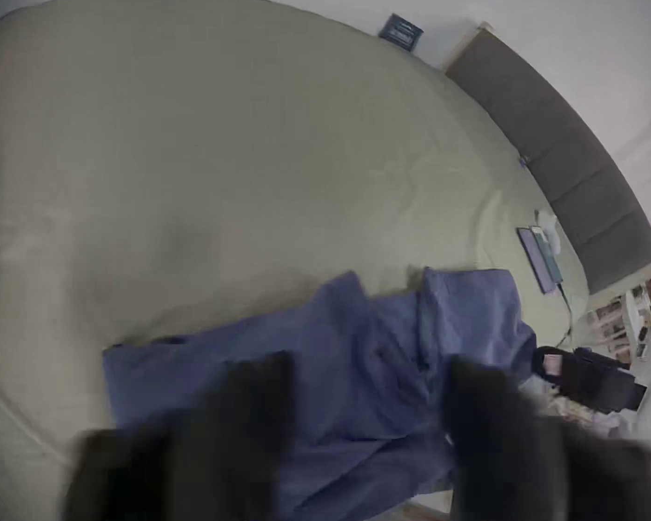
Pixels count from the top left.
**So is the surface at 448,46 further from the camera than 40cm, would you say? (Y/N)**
Y

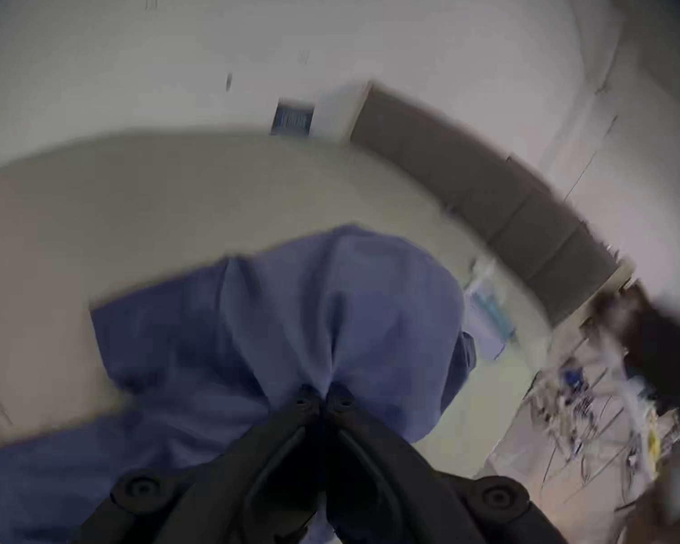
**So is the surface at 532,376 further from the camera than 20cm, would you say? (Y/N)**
Y

